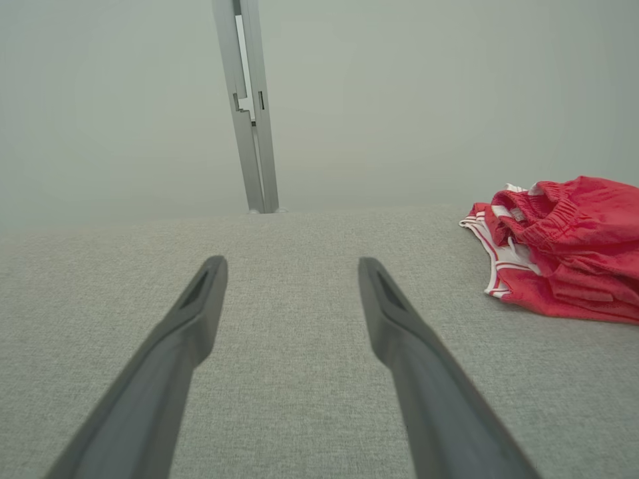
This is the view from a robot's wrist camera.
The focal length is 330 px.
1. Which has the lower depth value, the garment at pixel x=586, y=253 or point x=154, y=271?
garment at pixel x=586, y=253
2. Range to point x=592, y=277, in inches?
10.5
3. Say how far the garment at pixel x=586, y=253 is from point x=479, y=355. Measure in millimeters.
114
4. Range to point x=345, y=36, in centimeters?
61.3
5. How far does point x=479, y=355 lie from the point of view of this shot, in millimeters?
248
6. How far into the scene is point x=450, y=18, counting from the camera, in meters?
0.605
